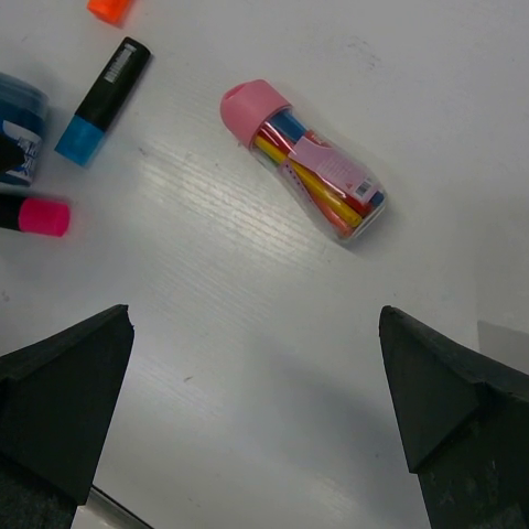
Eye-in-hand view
the blue cap at pixel (78,143) distance along gripper axis (centimeters): 19.6
the blue cap at pixel (78,143) lateral offset from jaws (centimeters): left: 14.1
